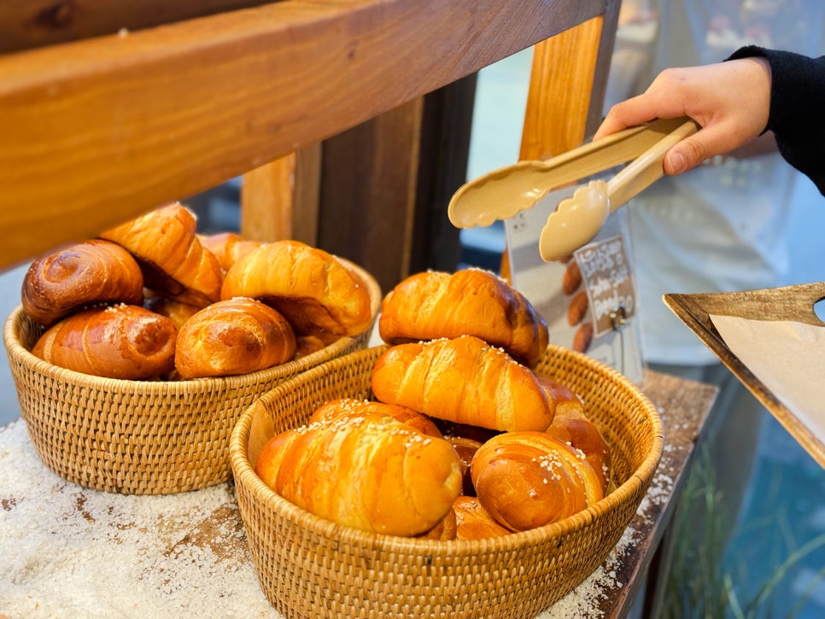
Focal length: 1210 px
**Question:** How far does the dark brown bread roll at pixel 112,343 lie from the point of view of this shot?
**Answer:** Measured from the camera, the dark brown bread roll at pixel 112,343 is 88.7cm away.

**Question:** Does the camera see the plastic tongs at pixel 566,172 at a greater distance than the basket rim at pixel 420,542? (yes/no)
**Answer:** yes

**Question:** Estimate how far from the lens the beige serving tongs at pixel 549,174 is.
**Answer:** The z-distance from the camera to the beige serving tongs at pixel 549,174 is 83.0cm.

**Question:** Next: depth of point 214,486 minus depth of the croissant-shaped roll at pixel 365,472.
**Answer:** The depth gap between the croissant-shaped roll at pixel 365,472 and the farther point 214,486 is 20.6cm.

